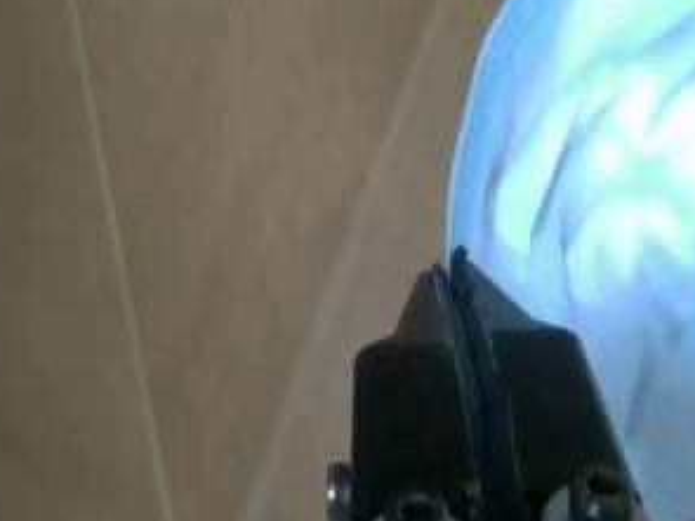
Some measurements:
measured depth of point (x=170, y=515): 177 millimeters
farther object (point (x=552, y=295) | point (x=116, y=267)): Point (x=116, y=267)
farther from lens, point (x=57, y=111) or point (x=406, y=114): Point (x=57, y=111)
